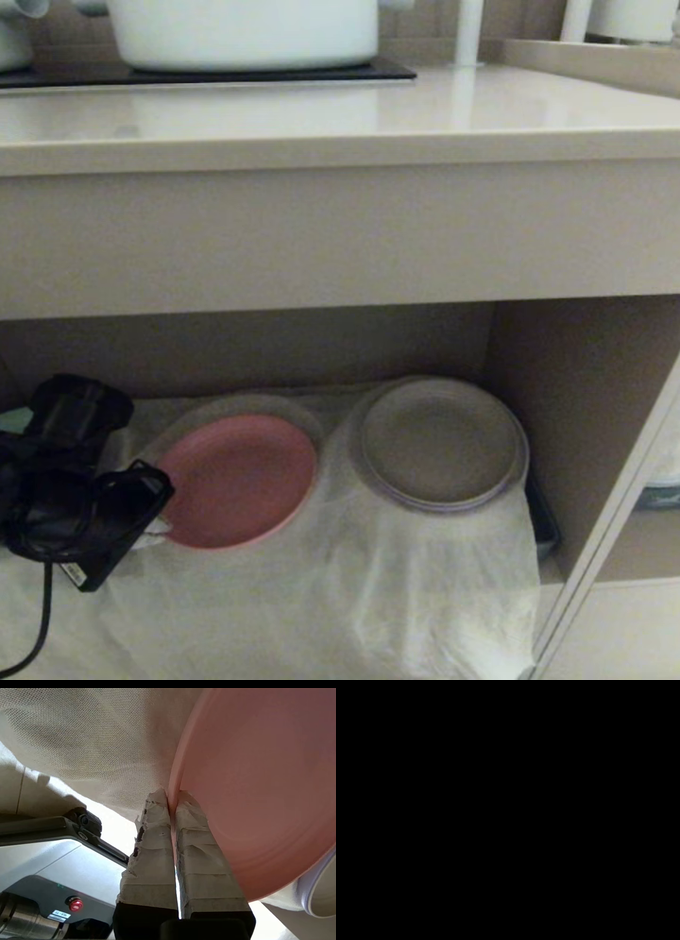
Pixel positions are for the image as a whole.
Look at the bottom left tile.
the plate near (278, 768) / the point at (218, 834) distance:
6.8 cm
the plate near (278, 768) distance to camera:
19.3 cm
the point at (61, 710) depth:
11.8 cm
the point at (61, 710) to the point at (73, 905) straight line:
46.1 cm
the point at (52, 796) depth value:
62.7 cm
